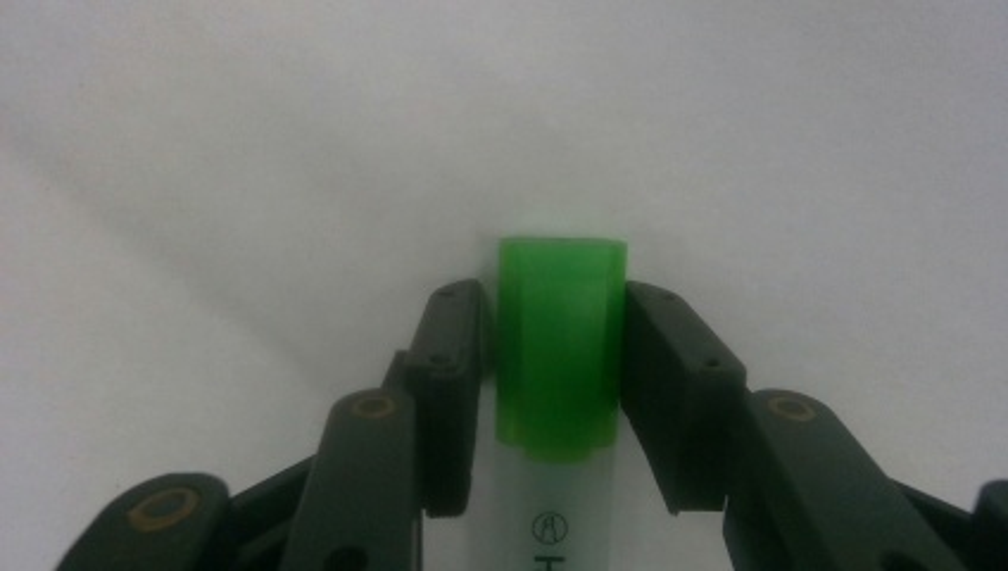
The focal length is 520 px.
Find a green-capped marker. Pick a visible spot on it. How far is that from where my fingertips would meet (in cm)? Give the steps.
Where the fingertips would meet: at (543, 325), depth ≈ 11.2 cm
Green-capped marker: at (562, 274), depth ≈ 8.1 cm
Ahead = object depth - fingertip depth = 8.1 - 11.2 = -3.1 cm
Right of the fingertips ≈ 0.0 cm
Down from the fingertips ≈ -1.0 cm
Straight-line distance = √(ahead² + right² + down²) = √((-3.1)² + 0.0² + (-1.0)²) = 3.3 cm
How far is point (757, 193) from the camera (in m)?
0.10
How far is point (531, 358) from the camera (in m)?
0.08
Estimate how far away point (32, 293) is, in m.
0.11
